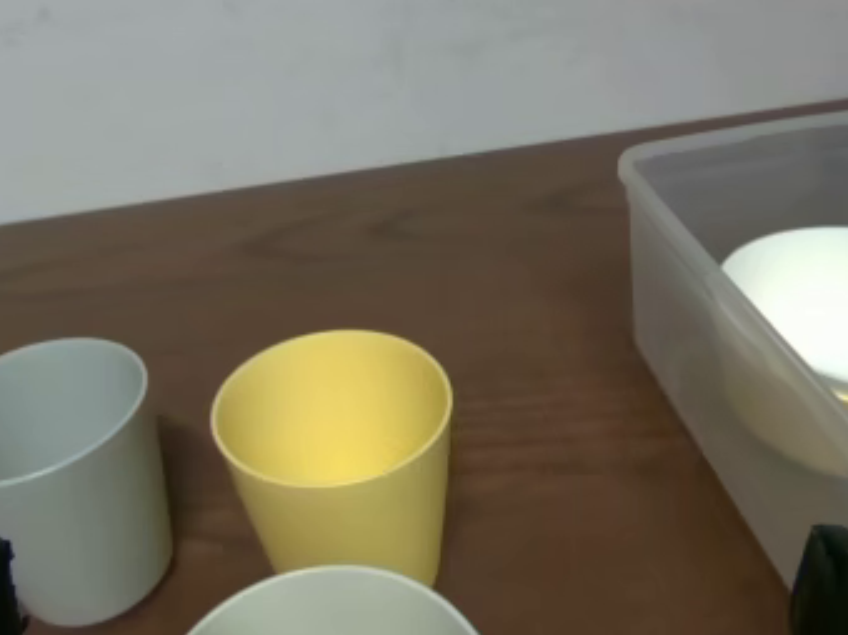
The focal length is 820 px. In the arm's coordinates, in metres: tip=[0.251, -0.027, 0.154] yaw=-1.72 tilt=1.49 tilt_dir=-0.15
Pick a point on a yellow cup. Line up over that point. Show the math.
Yellow cup: pixel (328, 413)
Going straight down, the gripper lands: below the image
Error right in the image ≈ -0.032 m
Error up in the image ≈ 0.169 m
Image right, in the arm's axes = (cos(yaw), sin(yaw)) = (cos(-1.72), sin(-1.72)) = (-0.149, -0.989)
Image up, in the arm's axes = (-sin(yaw), cos(yaw)) = (0.989, -0.149)
Move = error right × image right + error up × image up = -0.032 × (-0.149, -0.989) + 0.169 × (0.989, -0.149) = (0.172, 0.006) m
New position = tip + move = (0.251, -0.027) + (0.172, 0.006) = (0.423, -0.021) m
Distance to move = √(0.172² + 0.006²) = 0.172 m
Already lined up (within 0.02 m)? 0.172 ≥ 0.02, so no
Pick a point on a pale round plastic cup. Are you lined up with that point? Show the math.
Pale round plastic cup: pixel (51, 408)
Going straight down, the gripper lands: below the image
Error right in the image ≈ -0.136 m
Error up in the image ≈ 0.174 m
Image right, in the arm's axes = (cos(yaw), sin(yaw)) = (cos(-1.72), sin(-1.72)) = (-0.149, -0.989)
Image up, in the arm's axes = (-sin(yaw), cos(yaw)) = (0.989, -0.149)
Move = error right × image right + error up × image up = -0.136 × (-0.149, -0.989) + 0.174 × (0.989, -0.149) = (0.192, 0.109) m
New position = tip + move = (0.251, -0.027) + (0.192, 0.109) = (0.443, 0.082) m
Distance to move = √(0.192² + 0.109²) = 0.221 m
Lined up (within 0.02 m)? 0.221 ≥ 0.02, so no
